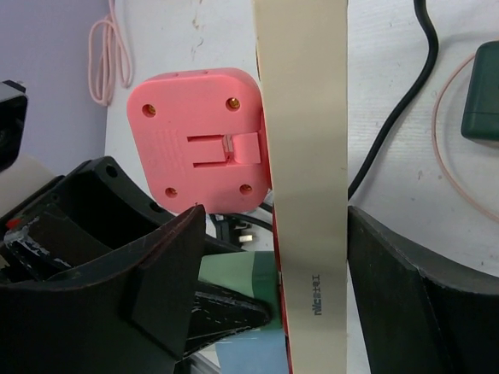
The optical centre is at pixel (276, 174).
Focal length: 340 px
> where is the pink power strip socket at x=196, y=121 relative to the camera? answer as x, y, z in millimetres, using x forward, y right, z down.
139, -33, -22
